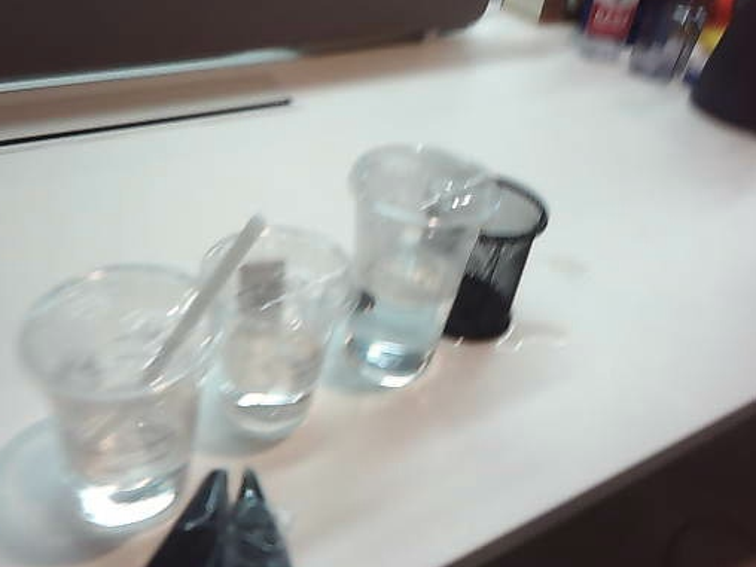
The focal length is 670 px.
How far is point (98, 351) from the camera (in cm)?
31.6
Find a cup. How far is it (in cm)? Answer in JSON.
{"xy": [93, 332], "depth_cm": 32.4}
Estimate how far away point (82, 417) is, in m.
0.306
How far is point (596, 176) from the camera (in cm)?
76.2
